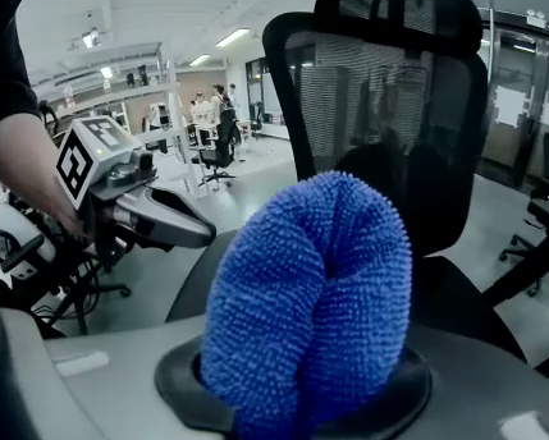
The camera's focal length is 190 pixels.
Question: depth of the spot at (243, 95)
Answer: Estimated at 541.4 cm.

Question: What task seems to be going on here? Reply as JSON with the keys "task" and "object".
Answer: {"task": "handling a cloth near an office chair, possibly to wipe it", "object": "blue textured cloth"}

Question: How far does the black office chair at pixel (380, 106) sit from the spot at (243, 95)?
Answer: The distance is about 640.2 cm.

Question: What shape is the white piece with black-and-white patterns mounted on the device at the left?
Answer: It is shaped like a cube or block.

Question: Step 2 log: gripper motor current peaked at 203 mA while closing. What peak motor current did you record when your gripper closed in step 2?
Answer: The peak motor current was 203 mA.

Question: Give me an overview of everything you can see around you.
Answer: A bunched-up blue textured cloth is right in front of me, with a black mesh-backed office chair just behind it. On the left, someone's arm is holding another gripper-like device with a patterned marker on it. Further back is a bright open workspace with more chairs, shelving and a few people.

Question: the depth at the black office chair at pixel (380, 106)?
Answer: Looks like 31.0 cm.

